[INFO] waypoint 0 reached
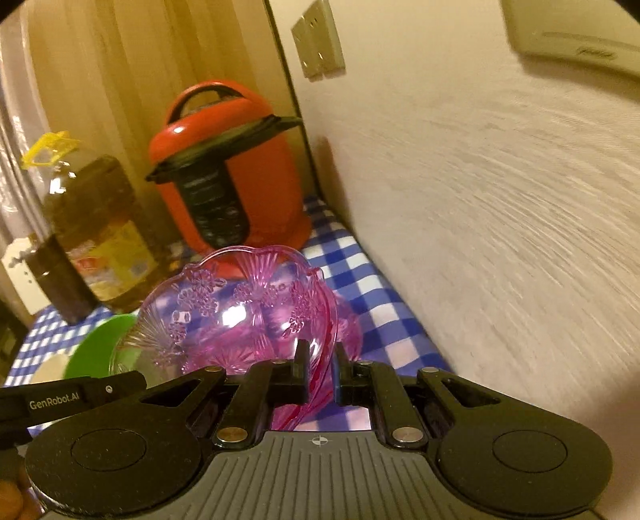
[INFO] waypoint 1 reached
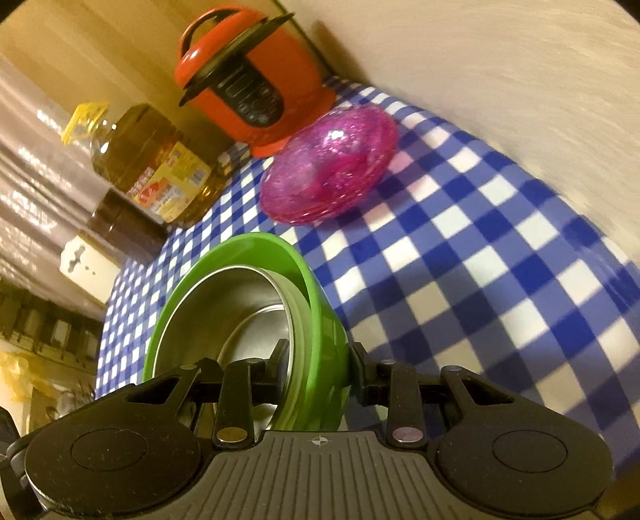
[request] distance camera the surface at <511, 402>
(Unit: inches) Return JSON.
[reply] {"estimate_in": 2.5}
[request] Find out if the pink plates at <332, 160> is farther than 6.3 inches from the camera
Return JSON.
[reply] {"estimate": true}
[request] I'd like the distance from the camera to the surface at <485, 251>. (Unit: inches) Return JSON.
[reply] {"estimate_in": 8.5}
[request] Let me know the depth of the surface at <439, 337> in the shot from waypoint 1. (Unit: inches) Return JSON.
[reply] {"estimate_in": 8.2}
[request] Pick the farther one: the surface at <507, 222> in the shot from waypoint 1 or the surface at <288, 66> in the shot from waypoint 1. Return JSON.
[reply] {"estimate": "surface at <288, 66> in the shot from waypoint 1"}
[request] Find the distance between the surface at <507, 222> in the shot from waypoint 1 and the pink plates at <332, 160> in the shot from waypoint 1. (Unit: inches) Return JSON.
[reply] {"estimate_in": 9.5}
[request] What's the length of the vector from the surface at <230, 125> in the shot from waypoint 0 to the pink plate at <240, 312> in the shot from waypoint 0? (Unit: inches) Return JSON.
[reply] {"estimate_in": 10.5}
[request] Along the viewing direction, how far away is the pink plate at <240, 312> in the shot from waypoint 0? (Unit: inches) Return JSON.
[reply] {"estimate_in": 8.6}
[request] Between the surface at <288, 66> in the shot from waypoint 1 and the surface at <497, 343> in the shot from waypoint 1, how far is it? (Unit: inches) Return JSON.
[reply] {"estimate_in": 18.3}
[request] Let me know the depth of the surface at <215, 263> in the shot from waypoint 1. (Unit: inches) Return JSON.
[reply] {"estimate_in": 6.9}
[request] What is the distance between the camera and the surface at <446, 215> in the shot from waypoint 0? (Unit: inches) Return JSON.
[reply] {"estimate_in": 7.1}
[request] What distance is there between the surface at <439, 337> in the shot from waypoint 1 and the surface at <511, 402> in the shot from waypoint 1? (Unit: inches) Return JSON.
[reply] {"estimate_in": 5.8}
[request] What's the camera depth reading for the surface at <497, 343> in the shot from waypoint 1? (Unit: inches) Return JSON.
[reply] {"estimate_in": 7.0}
